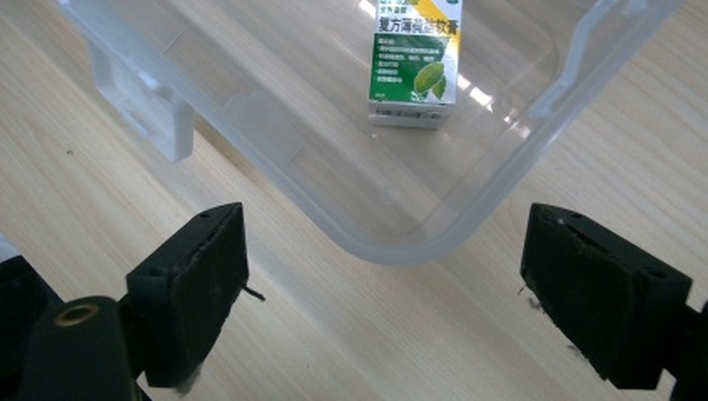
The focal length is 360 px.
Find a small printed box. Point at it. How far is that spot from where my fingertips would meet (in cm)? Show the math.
Where the fingertips would meet: pixel (382, 221), depth ≈ 11.2 cm
Small printed box: pixel (419, 24), depth ≈ 19.0 cm
Forward = object depth - fingertip depth = 19.0 - 11.2 = 7.8 cm
Right of the fingertips ≈ 2.6 cm
Down from the fingertips ≈ -9.9 cm
Total distance = √(forward² + right² + down²) = √(7.8² + 2.6² + (-9.9)²) = 12.9 cm
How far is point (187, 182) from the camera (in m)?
0.243
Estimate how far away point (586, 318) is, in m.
0.074
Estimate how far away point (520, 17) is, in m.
0.237
